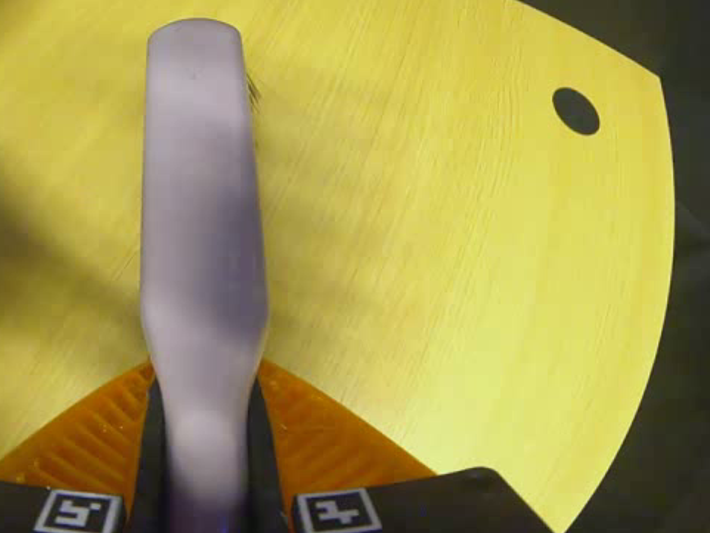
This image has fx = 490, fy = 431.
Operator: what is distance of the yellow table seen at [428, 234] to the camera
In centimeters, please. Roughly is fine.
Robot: Around 24 cm.
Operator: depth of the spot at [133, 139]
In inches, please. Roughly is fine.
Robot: Around 8 in.
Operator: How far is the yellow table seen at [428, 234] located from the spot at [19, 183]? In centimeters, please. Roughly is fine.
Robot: Around 21 cm.
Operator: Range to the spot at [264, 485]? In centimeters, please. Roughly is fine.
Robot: Around 9 cm.
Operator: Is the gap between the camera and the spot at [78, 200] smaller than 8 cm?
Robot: No.
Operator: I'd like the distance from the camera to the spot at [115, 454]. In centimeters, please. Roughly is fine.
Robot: Around 9 cm.
